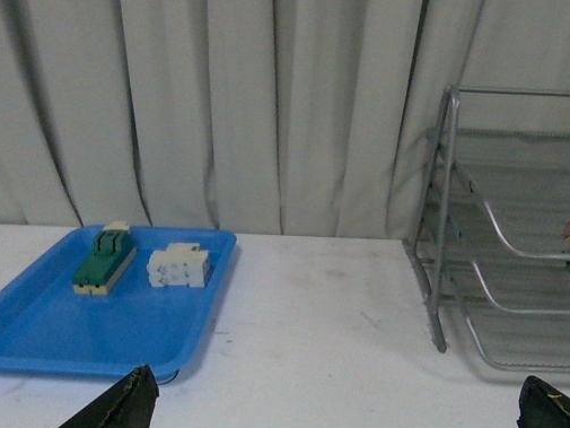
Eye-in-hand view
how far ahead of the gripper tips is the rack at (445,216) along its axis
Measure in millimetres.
Roughly 387 millimetres ahead of the tips.
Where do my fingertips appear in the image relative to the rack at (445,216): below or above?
In the image, the fingertips are below the rack at (445,216).
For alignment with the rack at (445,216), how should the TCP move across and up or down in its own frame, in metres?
Move the gripper 0.164 metres to the right and 0.121 metres down.
